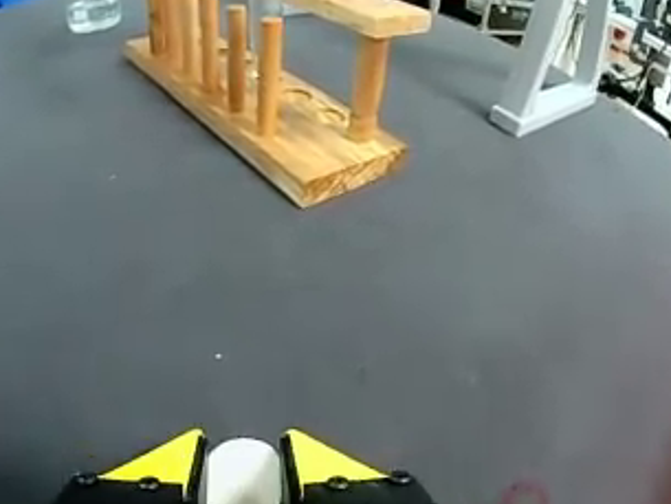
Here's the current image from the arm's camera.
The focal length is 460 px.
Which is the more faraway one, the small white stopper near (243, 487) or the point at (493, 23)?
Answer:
That would be the point at (493, 23).
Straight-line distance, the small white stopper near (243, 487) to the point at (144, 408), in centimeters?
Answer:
Straight line: 6 cm.
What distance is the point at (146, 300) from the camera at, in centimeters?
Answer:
It's 16 cm away.
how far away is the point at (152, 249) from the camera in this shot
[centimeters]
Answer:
I'd say 18 cm.
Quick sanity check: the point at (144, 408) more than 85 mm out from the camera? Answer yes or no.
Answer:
Yes
